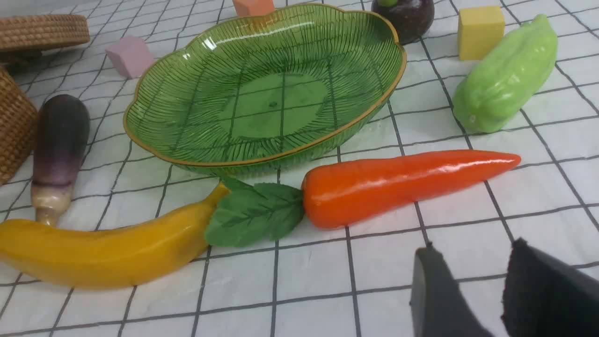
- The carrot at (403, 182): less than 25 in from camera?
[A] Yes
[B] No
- A
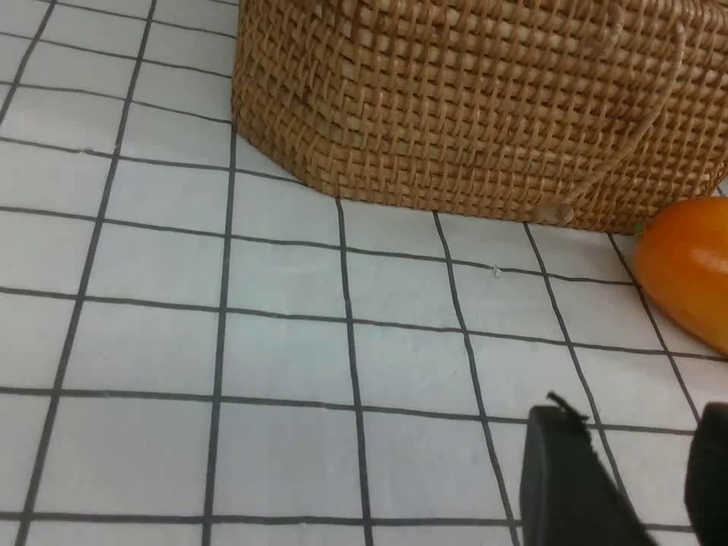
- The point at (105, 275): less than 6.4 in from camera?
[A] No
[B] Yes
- A
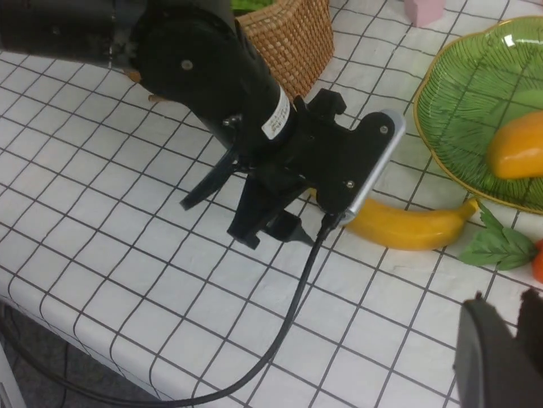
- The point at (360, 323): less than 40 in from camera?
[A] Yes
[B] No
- A
